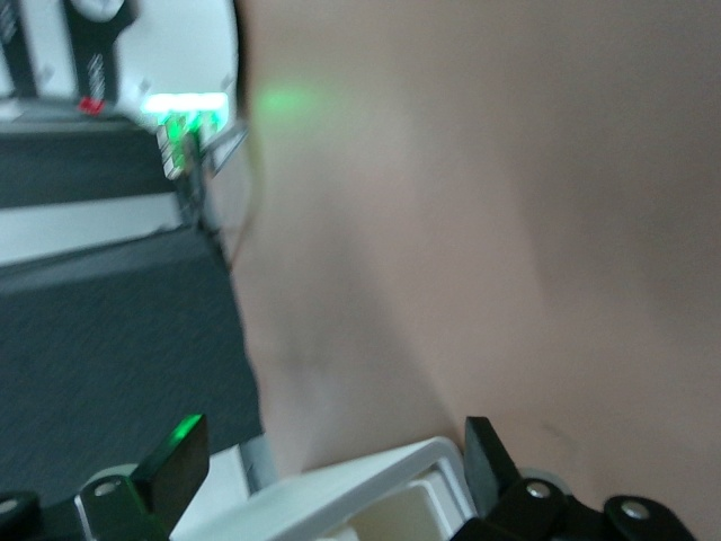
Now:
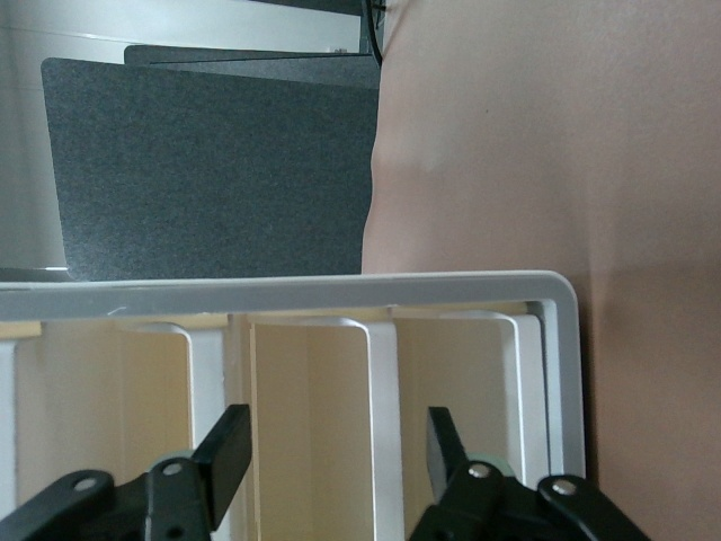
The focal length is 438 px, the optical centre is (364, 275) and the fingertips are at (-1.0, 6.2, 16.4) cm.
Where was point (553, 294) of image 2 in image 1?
[443, 452]
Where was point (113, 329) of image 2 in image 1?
out of view
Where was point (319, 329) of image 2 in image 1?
out of view
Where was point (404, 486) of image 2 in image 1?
out of view
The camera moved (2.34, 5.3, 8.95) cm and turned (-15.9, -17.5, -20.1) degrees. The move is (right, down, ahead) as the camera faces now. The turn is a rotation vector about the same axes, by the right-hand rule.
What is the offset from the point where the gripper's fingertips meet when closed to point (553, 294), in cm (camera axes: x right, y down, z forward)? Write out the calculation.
Match in image 1: (443, 452)
Lens distortion: small
Corrected for the turn = (443, 452) rotated by (15.9, 17.5, 20.1) degrees = (531, 371)
Shift in y = 371 − 294 = 77 px
Pixels from centre = 371 − 275 = 96 px
Depth = (focal length × move down − pixels from centre × move ahead) / shift = (438 × 5.3 − 96 × 8.95) / 77 = (2321.4 − 859.2) / 77 = 1462.2 / 77 = 19.0 cm
Right of the camera = (x − centre x) × depth / focal length = (553 − 364) × 19.0 / 438 = 8.2 cm
Down from the camera = (y − centre y) × depth / focal length = (294 − 275) × 19.0 / 438 = 0.8 cm
From the fingertips = (right, down, depth) − fingertips = (8.2, 0.8, 19.0) − (-1.0, 6.2, 16.4) = (9.2, -5.4, 2.6) cm
Between the fingers? no
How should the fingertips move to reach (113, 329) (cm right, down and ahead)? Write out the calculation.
Match in image 1: out of view, so can't triangulate
Depth ≈ 24.1 cm
Right of the camera = (x − centre x) × depth / focal length = (113 − 364) × 24.1 / 438 = -13.8 cm
Down from the camera = (y − centre y) × depth / focal length = (329 − 275) × 24.1 / 438 = 3.0 cm
From the fingertips = (right, down, depth) − fingertips = (-13.8, 3.0, 24.1) − (-1.0, 6.2, 16.4) = (-12.8, -3.2, 7.7) cm
Between the fingers? no
